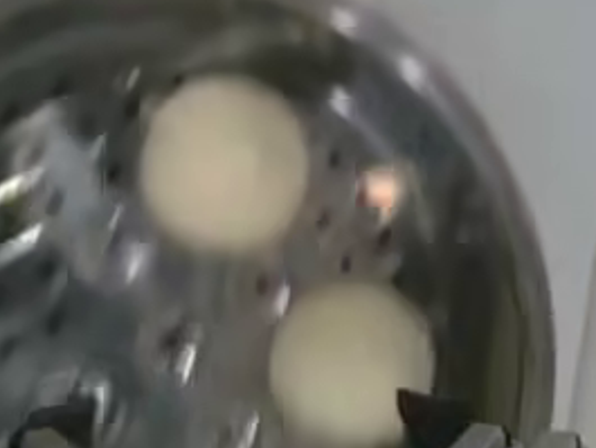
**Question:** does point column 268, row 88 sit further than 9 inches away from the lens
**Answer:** Yes

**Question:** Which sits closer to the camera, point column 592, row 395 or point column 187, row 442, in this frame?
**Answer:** point column 187, row 442

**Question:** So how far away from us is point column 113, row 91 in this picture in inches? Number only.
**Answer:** 13.0

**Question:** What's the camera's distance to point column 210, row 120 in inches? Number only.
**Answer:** 12.1

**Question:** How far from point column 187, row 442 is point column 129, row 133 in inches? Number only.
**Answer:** 5.5

